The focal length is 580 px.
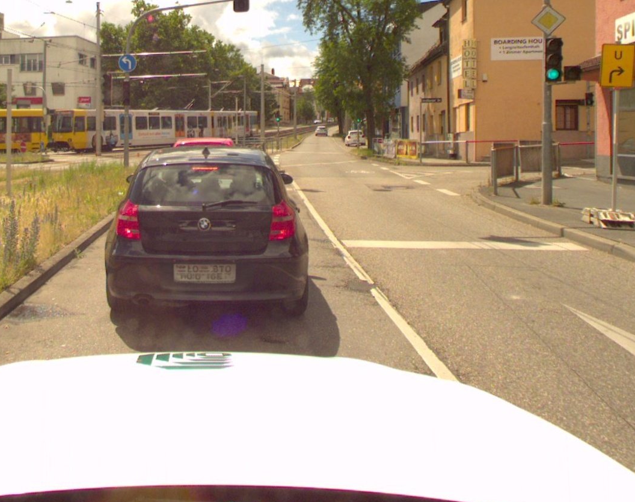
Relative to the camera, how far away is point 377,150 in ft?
110

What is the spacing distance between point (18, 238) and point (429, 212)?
7977 mm

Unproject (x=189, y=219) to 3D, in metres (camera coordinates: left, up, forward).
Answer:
(1.00, 0.22, 4.43)

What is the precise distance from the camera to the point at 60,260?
249 inches

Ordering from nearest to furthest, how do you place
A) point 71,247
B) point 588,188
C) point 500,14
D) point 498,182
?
point 71,247 → point 588,188 → point 498,182 → point 500,14

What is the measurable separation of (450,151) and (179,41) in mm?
49931

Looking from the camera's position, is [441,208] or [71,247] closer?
[71,247]

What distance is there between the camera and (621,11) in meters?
15.5

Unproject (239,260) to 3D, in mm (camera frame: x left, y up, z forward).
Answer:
(622, -72, 4530)

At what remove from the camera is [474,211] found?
476 inches

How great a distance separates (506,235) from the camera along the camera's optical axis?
31.2 ft

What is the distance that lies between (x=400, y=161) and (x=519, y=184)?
13.0 m

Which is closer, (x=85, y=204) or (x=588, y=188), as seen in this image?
(x=85, y=204)

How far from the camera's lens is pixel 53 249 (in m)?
6.57

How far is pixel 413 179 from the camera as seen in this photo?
19581 mm

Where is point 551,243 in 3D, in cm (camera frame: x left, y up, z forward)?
(-300, 18, 901)

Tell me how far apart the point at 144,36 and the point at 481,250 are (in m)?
69.9

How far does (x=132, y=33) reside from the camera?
70.1m

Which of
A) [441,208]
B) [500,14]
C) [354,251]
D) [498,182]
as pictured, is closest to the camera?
[354,251]

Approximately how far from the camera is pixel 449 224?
1044 centimetres

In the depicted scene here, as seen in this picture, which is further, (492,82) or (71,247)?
(492,82)

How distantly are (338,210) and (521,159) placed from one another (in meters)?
7.73

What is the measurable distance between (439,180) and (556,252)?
37.6ft
